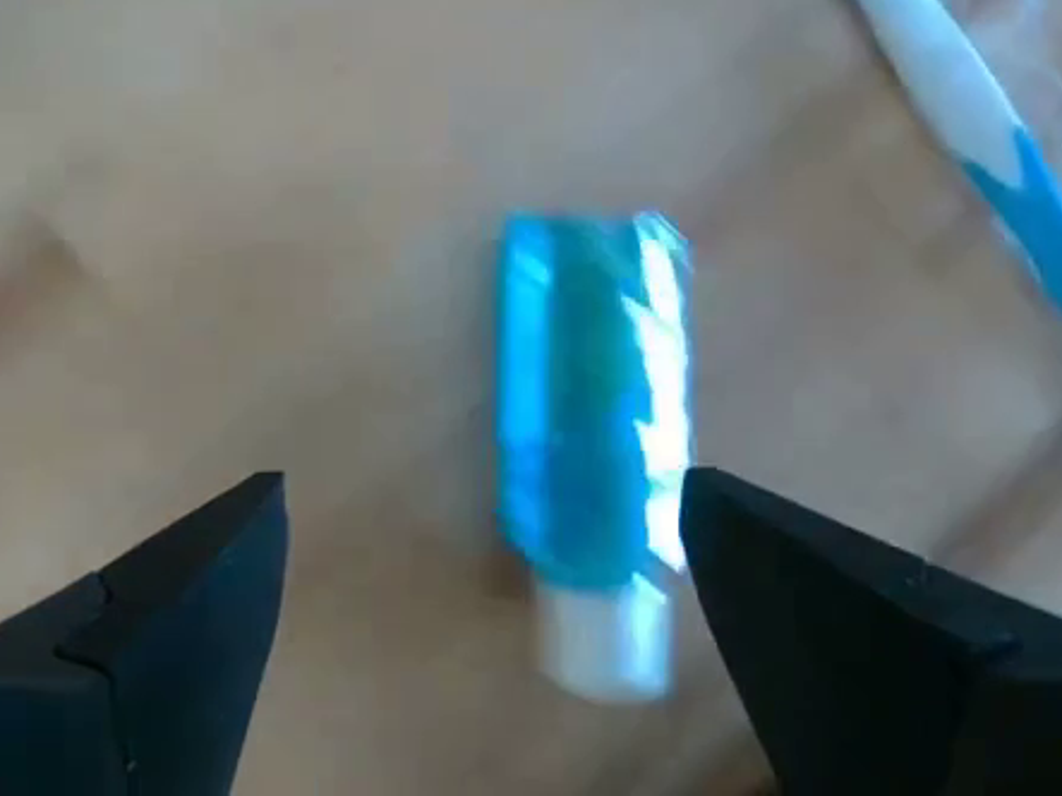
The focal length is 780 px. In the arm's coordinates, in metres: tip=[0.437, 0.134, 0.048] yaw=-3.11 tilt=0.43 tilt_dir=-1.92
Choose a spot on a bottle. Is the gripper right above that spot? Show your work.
Bottle: at (590, 439)
Going straight down, the gripper lands at: (446, 467)
Gap right in the picture ≈ 0.019 m
Gap up in the picture ≈ 0.006 m
Picture right, in the arm's axes = (cos(yaw), sin(yaw)) = (cos(-3.11), sin(-3.11)) = (-1.000, -0.032)
Picture up, in the arm's axes = (-sin(yaw), cos(yaw)) = (0.032, -1.000)
Move = gap right × picture right + gap up × picture up = 0.019 × (-1.000, -0.032) + 0.006 × (0.032, -1.000) = (-0.019, -0.007) m
Goal = tip + move = (0.437, 0.134) + (-0.019, -0.007) = (0.418, 0.127) m
Length of the move = √((-0.019)² + (-0.007)²) = 0.02025 m
Lined up (within 0.02 m)? 0.02025 ≥ 0.02, so no
